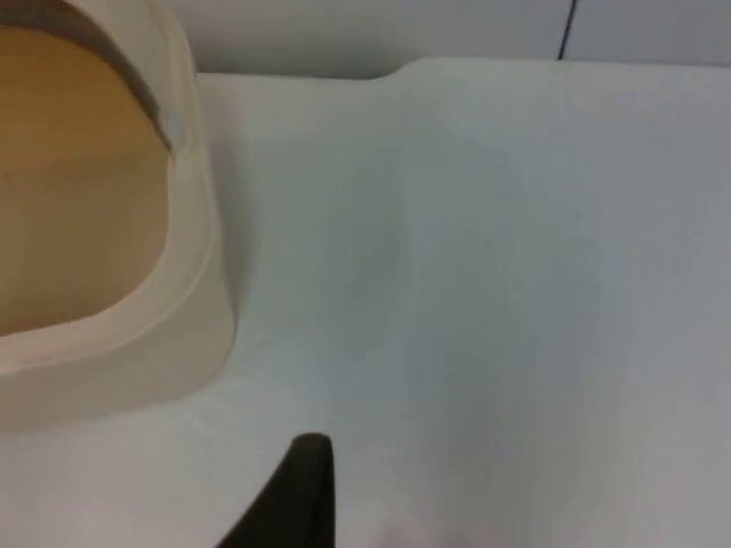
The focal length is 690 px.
how far past the spot at [364, 373] is the spot at [425, 169], depth-wise
Measure in inches. Use a full sentence.

The distance from the camera to the spot at [425, 169] minus the distance to the spot at [364, 373] comes out to 3.1 inches.

I'd like the distance from the camera to the spot at [434, 324]. Measure in inches. Use a full sentence.

The camera's distance to the spot at [434, 324] comes out to 18.8 inches.

How much farther than the spot at [149, 349] is the spot at [503, 356] from the camera in inches? Use a full sentence.

Relative to the camera, the spot at [503, 356] is deeper than the spot at [149, 349] by 3.9 inches.

